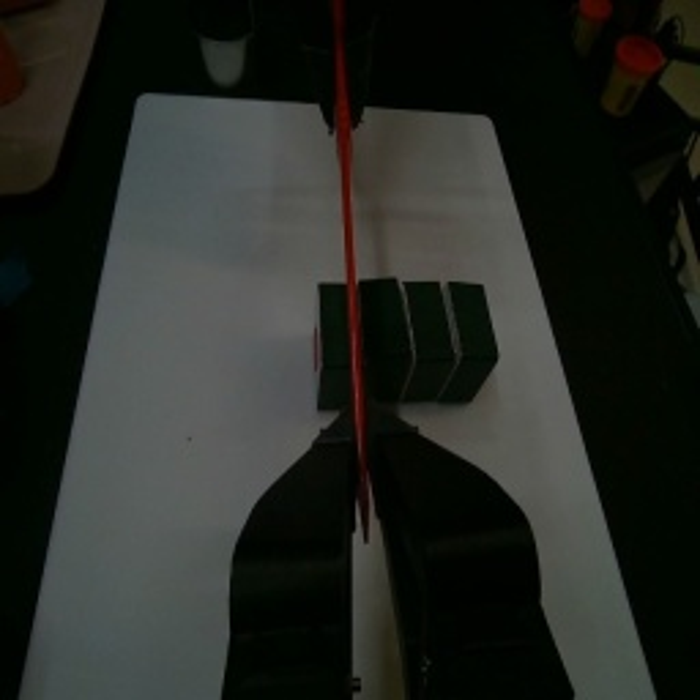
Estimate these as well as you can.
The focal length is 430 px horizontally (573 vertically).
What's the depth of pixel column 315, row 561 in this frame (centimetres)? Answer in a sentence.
The range from the camera to pixel column 315, row 561 is 7.1 cm.

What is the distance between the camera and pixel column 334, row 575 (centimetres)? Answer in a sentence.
The camera sees pixel column 334, row 575 at a depth of 7.0 cm.

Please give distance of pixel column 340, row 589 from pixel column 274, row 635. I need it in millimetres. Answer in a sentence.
In the real scene, pixel column 340, row 589 and pixel column 274, row 635 are separated by 12 mm, point to point.

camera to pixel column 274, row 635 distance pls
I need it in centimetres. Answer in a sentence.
The camera is separated from pixel column 274, row 635 by 7.0 cm.

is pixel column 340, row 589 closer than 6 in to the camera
yes

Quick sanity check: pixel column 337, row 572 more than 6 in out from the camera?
no

